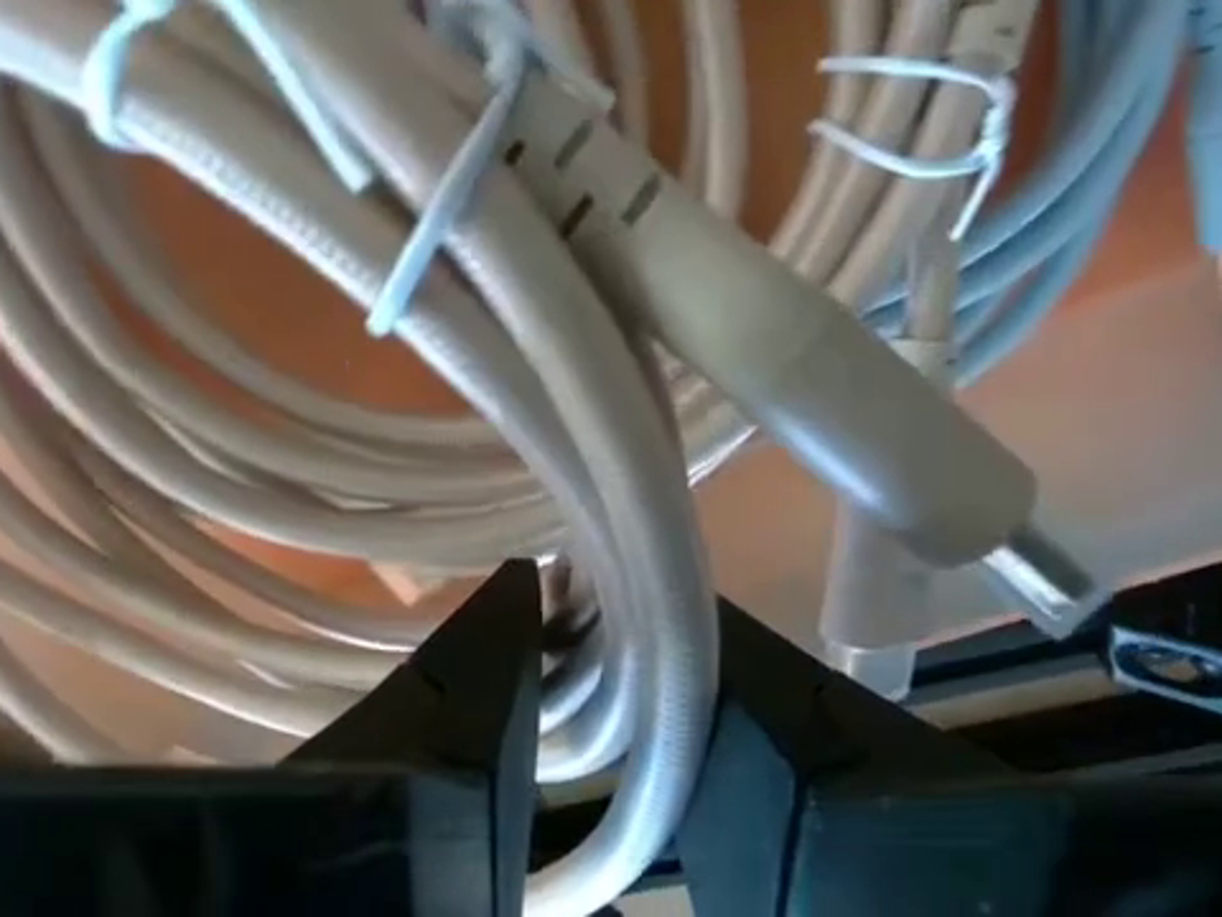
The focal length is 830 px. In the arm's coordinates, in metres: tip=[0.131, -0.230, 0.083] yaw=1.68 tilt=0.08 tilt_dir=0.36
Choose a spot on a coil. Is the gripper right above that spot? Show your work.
Coil: pixel (653, 727)
Going straight down, the gripper lands at: (584, 610)
Offset right in the picture ≈ 0.003 m
Offset up in the picture ≈ 0.007 m (as if seen from straight overhead; perspective puts the point's pixel below the landing spot)
Picture right, in the arm's axes = (cos(yaw), sin(yaw)) = (cos(1.68), sin(1.68)) = (-0.109, 0.994)
Picture up, in the arm's axes = (-sin(yaw), cos(yaw)) = (-0.994, -0.109)
Move = offset right × picture right + offset up × picture up = 0.003 × (-0.109, 0.994) + 0.007 × (-0.994, -0.109) = (-0.007, 0.002) m
New position = tip + move = (0.131, -0.230) + (-0.007, 0.002) = (0.124, -0.228) m
Length of the move = √((-0.007)² + 0.002²) = 0.007 m
Lined up (within 0.02 m)? 0.007 < 0.02, so yes
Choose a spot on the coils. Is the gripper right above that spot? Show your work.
Coils: pixel (199, 434)
Going straight down, the gripper lands at: (584, 610)
Offset right in the picture ≈ -0.060 m
Offset up in the picture ≈ 0.013 m
Picture right, in the arm's axes = (cos(yaw), sin(yaw)) = (cos(1.68), sin(1.68)) = (-0.109, 0.994)
Picture up, in the arm's axes = (-sin(yaw), cos(yaw)) = (-0.994, -0.109)
Move = offset right × picture right + offset up × picture up = -0.060 × (-0.109, 0.994) + 0.013 × (-0.994, -0.109) = (-0.006, -0.061) m
New position = tip + move = (0.131, -0.230) + (-0.006, -0.061) = (0.125, -0.291) m
Length of the move = √((-0.006)² + (-0.061)²) = 0.061 m
Lined up (within 0.02 m)? 0.061 ≥ 0.02, so no
